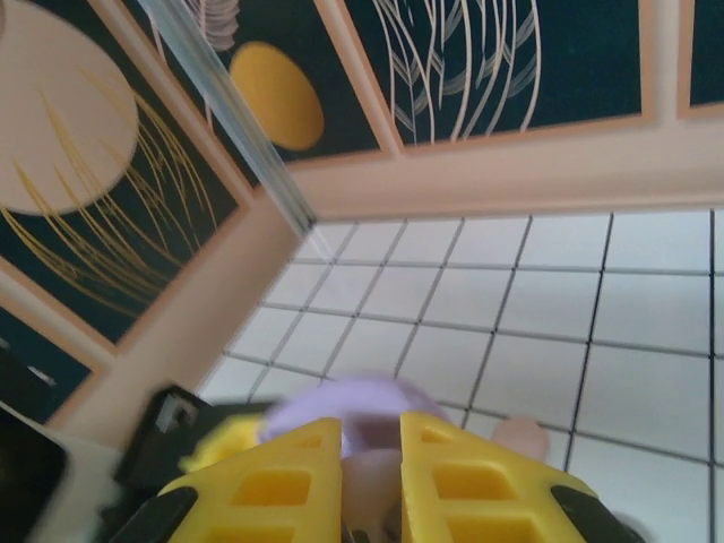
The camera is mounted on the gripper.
Length of the straight line joining pixel 260,119 and pixel 454,172, in millimeters? Leave out the unit.
347
Straight-line distance, pixel 549,415 to pixel 294,317, in millimeters? Leave out the unit.
393
If you stretched a string from pixel 143,232 straight to pixel 709,129, how long would it be, in millimeters? Leave out the unit.
725
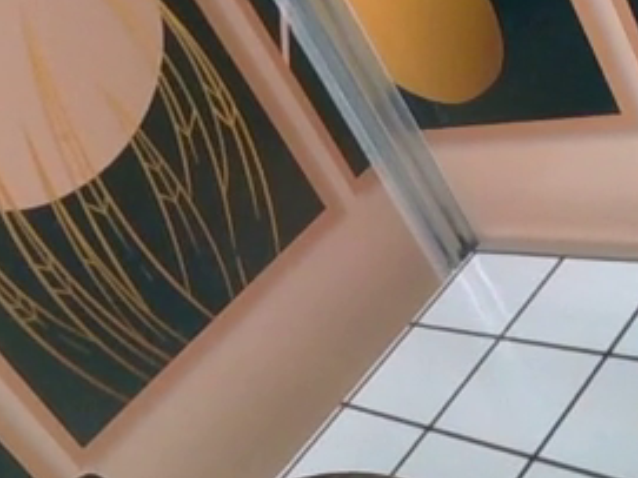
Length of the straight line joining pixel 222,154 and pixel 575,69, in millimeters? Leave out the unit.
292
Straight-line distance, pixel 429,250 to pixel 125,8, in millimeters? Leave out the unit.
383
If you stretched a string from pixel 85,229 straight to pixel 450,41, how long would it be, in millimeters? Leave out the unit.
334
